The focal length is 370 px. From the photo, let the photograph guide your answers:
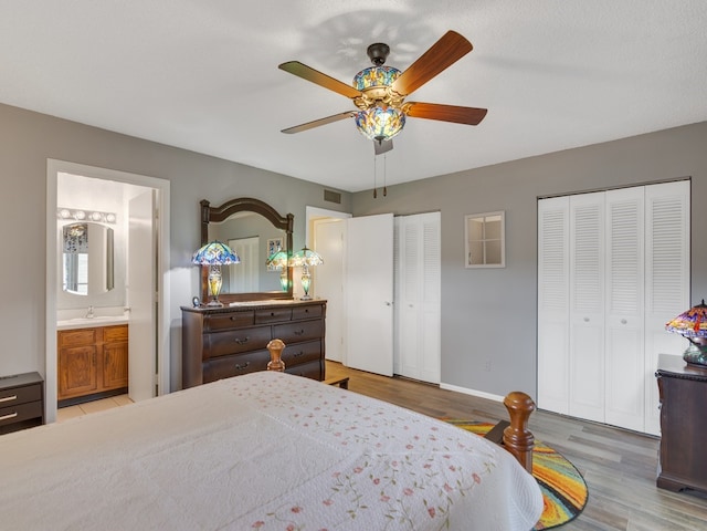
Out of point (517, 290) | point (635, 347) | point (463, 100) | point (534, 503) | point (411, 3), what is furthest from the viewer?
point (517, 290)

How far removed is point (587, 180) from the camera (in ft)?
11.1

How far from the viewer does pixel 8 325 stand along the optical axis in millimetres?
2555

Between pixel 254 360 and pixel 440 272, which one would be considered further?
pixel 440 272

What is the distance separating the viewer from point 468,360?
412 cm

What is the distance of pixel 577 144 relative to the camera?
131 inches

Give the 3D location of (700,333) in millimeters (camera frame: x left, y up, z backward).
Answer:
(-2207, -432, -2326)

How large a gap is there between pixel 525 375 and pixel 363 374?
6.63 ft

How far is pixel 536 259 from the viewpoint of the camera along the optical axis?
3680 millimetres

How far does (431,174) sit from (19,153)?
373cm

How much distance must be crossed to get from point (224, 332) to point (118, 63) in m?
2.08

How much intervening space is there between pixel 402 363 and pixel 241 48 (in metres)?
3.94

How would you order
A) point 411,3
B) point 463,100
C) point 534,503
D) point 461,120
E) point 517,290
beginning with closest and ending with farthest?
point 534,503
point 411,3
point 461,120
point 463,100
point 517,290

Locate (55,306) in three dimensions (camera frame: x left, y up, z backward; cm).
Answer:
(222, -31, -273)

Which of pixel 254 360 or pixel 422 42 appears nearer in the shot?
pixel 422 42

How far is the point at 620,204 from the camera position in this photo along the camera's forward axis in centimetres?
324

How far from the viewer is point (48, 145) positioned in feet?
8.89

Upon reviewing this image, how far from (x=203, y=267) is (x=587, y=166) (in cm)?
373

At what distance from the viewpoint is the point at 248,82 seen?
7.39 ft

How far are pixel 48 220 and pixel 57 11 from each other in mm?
1624

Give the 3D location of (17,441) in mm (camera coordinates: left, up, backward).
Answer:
(1135, -594, -1235)

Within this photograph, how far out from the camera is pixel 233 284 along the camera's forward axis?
3854 mm

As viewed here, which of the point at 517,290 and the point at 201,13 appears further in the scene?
the point at 517,290
